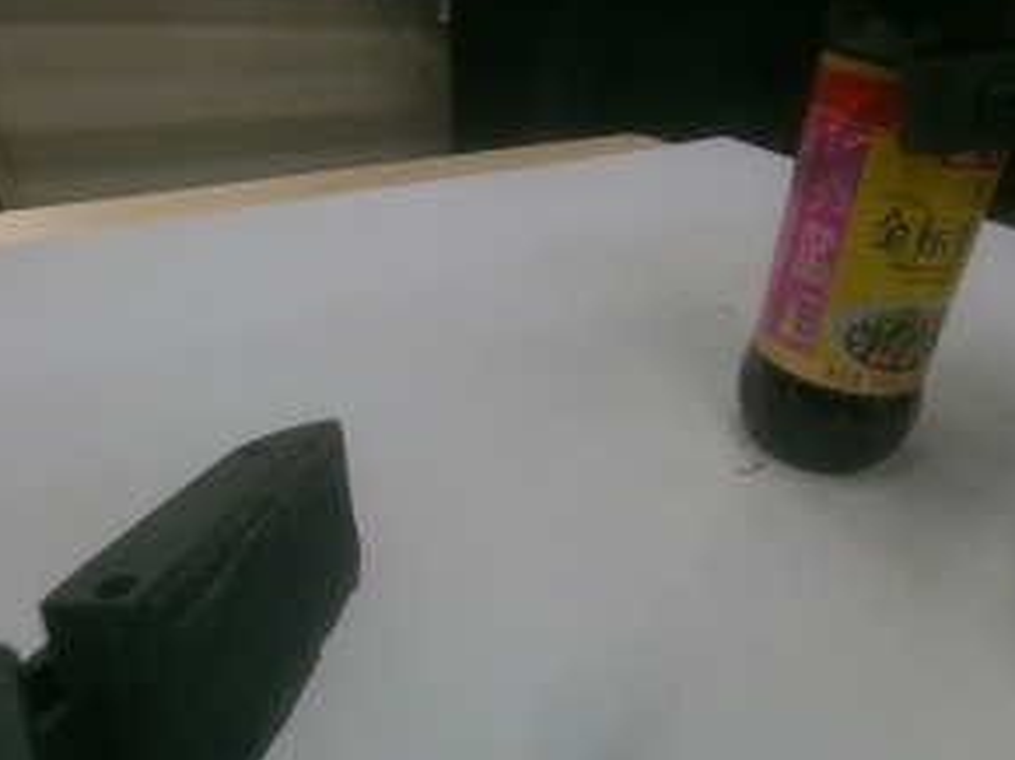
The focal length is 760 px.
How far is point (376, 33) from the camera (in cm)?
167.1
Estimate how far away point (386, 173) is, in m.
0.557
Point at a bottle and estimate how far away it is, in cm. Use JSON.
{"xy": [883, 211], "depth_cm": 22.3}
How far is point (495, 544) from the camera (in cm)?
21.3
